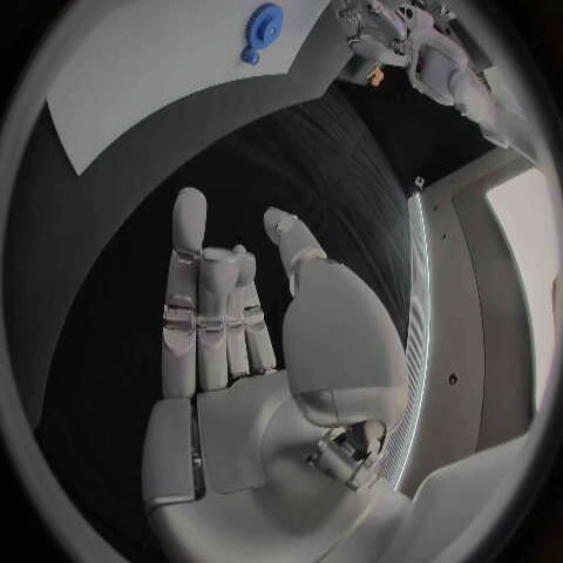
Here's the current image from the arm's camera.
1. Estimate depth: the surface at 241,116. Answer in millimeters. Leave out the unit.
261
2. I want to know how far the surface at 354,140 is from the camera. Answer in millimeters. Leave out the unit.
1381
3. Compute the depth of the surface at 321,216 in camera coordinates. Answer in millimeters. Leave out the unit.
847
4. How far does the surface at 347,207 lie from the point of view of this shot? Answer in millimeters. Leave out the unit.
995
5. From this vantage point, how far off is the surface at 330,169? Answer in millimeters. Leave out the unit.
1005
